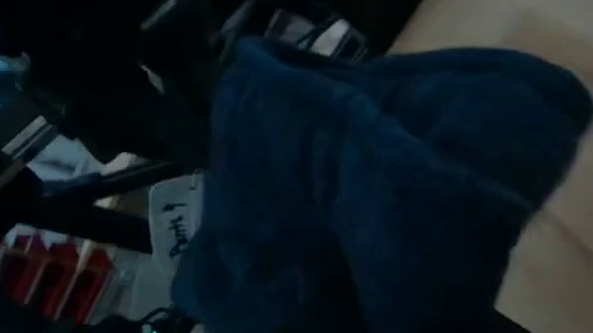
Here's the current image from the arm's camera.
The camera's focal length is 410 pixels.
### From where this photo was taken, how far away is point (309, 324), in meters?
0.063 meters

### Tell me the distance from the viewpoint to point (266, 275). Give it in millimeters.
113 millimeters

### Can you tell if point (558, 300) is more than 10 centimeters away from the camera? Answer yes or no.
Yes

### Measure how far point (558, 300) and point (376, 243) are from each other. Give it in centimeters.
18.5 centimeters

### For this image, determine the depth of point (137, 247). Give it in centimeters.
51.3 centimeters

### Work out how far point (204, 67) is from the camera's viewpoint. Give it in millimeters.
180 millimeters

